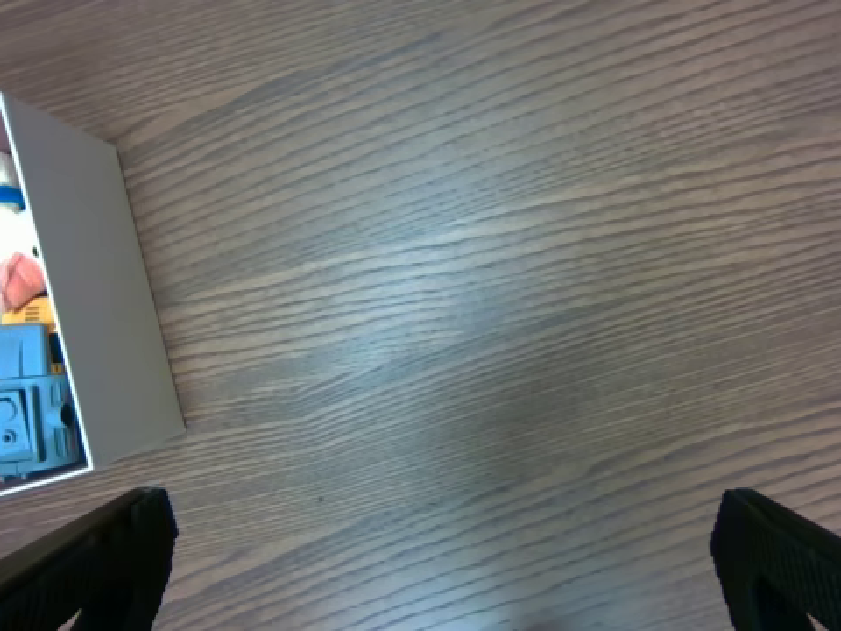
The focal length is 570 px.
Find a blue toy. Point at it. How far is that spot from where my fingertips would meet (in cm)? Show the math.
Where the fingertips would meet: pixel (433, 522), depth ≈ 9.5 cm
Blue toy: pixel (25, 426), depth ≈ 29.2 cm
Forward = object depth - fingertip depth = 29.2 - 9.5 = 19.7 cm
Right of the fingertips ≈ -21.2 cm
Down from the fingertips ≈ 2.4 cm
Total distance = sqrt(forward^2 + right^2 + down^2) = sqrt(19.7^2 + (-21.2)^2 + 2.4^2) = 29.0 cm
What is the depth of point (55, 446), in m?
0.298
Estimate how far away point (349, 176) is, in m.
0.357
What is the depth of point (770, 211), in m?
0.344
